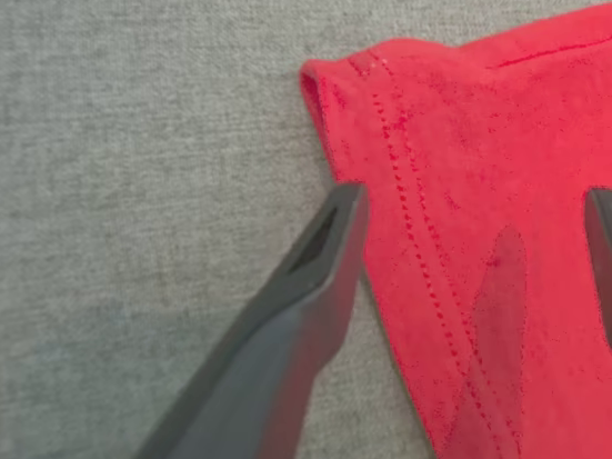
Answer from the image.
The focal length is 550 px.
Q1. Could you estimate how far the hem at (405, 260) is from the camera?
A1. 11.9 cm

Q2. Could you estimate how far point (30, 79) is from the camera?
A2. 11.8 cm

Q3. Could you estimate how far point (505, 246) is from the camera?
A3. 12.1 cm

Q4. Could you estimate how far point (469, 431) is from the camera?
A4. 11.5 cm

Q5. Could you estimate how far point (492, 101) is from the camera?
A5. 12.5 cm

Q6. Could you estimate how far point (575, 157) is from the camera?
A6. 12.6 cm

